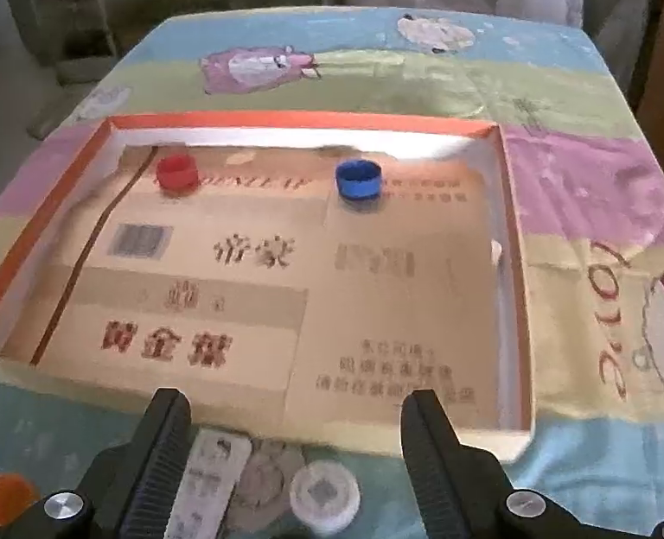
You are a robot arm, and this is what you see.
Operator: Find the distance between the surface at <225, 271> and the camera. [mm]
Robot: 305
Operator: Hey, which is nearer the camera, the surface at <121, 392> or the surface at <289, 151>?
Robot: surface at <121, 392>
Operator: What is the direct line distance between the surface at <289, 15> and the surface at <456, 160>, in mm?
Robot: 347
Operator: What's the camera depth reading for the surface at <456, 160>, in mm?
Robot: 365
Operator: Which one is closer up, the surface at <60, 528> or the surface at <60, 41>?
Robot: surface at <60, 528>
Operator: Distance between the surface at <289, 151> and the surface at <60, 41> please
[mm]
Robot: 1993
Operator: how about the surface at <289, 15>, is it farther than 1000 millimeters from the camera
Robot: No
